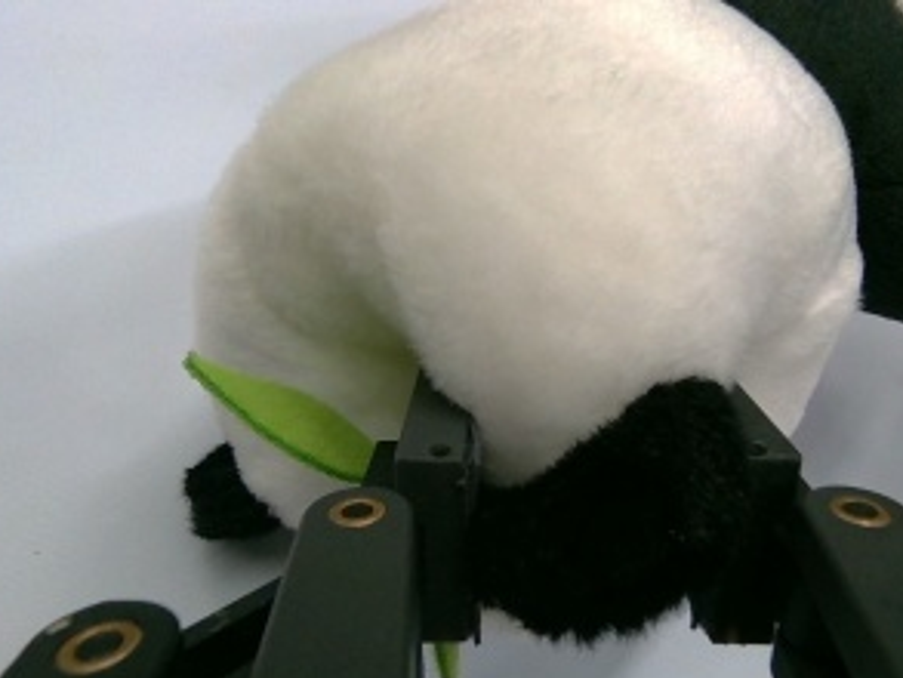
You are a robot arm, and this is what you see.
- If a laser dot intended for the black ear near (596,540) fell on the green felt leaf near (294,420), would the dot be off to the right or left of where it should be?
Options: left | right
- left
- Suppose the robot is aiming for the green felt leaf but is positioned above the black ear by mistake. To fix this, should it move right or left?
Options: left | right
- left
